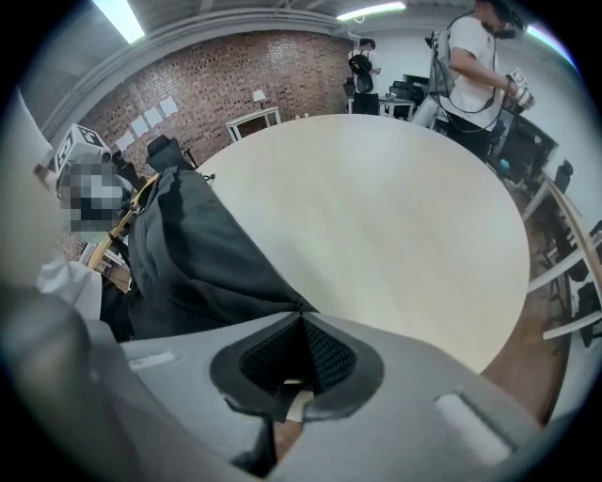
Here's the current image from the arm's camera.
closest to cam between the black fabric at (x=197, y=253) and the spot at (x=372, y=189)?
The black fabric at (x=197, y=253).
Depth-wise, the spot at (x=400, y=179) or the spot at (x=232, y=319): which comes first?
The spot at (x=232, y=319).
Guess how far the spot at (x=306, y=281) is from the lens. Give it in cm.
About 13.0 centimetres.
